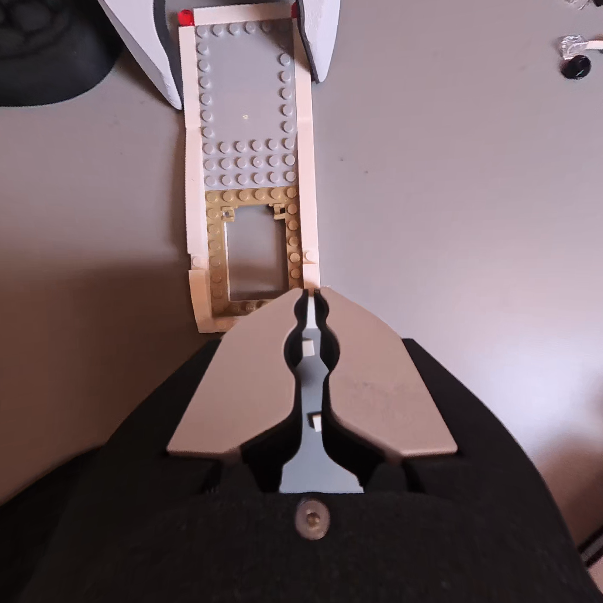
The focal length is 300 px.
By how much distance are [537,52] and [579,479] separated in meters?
0.22

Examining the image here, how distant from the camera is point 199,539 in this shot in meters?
0.05

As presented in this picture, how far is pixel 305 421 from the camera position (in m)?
0.16

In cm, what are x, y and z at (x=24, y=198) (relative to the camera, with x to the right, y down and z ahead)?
(-14.9, -5.5, 16.8)

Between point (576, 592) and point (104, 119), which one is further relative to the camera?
point (104, 119)

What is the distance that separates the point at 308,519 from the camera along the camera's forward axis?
2.00 inches

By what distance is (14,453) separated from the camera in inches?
6.69

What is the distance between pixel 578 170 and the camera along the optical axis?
0.483 ft

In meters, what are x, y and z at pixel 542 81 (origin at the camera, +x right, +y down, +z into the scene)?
(0.121, -0.110, 0.148)

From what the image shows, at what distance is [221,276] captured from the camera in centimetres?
15.7

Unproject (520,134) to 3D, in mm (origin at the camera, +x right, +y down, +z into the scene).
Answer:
(112, -84, 149)

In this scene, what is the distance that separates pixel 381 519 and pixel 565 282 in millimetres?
165

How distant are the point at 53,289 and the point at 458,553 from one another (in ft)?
0.68

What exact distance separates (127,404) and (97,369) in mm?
25

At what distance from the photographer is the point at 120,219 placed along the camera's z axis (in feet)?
0.54

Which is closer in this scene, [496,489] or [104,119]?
[496,489]

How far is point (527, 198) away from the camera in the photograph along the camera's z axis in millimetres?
149

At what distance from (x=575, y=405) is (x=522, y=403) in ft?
0.09

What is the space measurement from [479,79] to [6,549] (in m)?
0.33

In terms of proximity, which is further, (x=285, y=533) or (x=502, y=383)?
(x=502, y=383)

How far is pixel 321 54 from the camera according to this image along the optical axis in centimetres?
14.1
